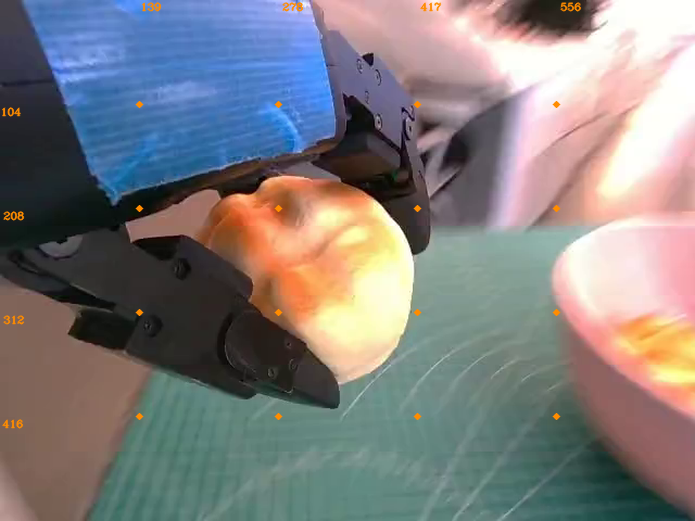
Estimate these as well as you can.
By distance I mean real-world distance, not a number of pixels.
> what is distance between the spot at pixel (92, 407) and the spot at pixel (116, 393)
0.016 m
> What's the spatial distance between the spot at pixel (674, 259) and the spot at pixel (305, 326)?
0.285 m
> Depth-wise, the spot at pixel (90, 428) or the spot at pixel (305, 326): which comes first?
the spot at pixel (305, 326)
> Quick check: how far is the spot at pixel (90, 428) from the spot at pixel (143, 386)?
0.039 m
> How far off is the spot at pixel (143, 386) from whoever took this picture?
0.288 m
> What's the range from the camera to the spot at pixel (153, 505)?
0.220 m
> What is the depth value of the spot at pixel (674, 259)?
0.276 m
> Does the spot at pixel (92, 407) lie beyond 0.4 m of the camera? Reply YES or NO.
NO
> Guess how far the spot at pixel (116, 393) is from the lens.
0.284 m
